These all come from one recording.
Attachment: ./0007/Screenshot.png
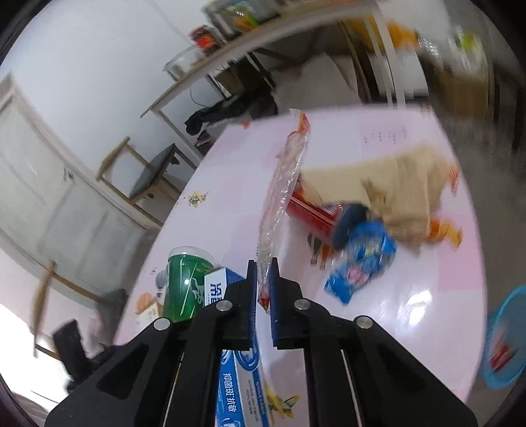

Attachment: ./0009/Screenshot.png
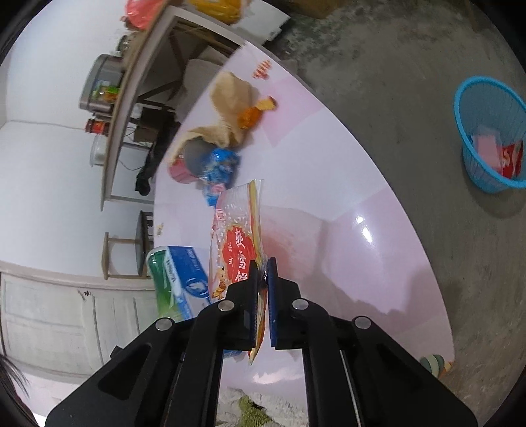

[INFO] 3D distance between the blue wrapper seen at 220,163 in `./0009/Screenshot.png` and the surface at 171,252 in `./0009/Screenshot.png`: 16 cm
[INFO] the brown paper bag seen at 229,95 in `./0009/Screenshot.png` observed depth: 22 cm
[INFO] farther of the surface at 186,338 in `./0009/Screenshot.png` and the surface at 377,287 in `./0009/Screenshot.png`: The surface at 377,287 in `./0009/Screenshot.png`
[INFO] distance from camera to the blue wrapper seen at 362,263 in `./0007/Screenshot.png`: 16 cm
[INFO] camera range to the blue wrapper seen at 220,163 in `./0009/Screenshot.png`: 24 cm
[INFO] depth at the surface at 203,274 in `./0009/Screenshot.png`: 28 cm
